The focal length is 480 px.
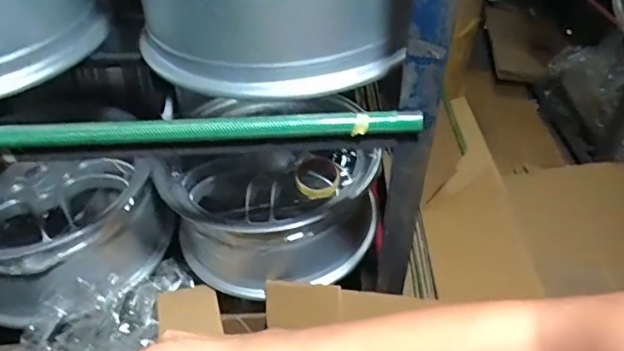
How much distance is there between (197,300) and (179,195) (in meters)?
0.241

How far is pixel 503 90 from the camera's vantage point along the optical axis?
265.5 cm

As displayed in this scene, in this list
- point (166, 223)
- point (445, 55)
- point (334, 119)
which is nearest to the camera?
point (445, 55)

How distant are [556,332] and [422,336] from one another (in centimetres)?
9.5

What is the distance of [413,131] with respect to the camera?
564 millimetres

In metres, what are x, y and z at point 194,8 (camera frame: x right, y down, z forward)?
(-0.143, -0.202, 0.588)

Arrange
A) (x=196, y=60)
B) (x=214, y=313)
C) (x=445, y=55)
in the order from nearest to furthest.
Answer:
(x=445, y=55)
(x=196, y=60)
(x=214, y=313)

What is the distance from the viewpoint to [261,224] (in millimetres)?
898

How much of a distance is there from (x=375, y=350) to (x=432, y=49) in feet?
1.014

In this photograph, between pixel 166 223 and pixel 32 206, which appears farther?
pixel 166 223

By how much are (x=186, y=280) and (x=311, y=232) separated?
0.345 m

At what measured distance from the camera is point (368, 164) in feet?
2.991

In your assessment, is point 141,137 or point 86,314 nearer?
point 141,137

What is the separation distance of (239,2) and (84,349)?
70.8 cm

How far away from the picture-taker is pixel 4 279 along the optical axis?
0.889 m

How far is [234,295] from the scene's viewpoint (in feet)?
3.283

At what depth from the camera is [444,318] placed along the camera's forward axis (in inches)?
14.76

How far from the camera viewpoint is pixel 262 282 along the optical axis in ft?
3.247

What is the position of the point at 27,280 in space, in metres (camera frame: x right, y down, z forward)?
(-0.519, 0.192, 0.887)

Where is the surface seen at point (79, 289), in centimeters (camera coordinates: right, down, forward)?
(-44.4, 21.9, 92.5)

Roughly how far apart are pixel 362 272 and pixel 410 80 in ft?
2.121

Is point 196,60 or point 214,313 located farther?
point 214,313

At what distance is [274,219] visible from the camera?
902mm
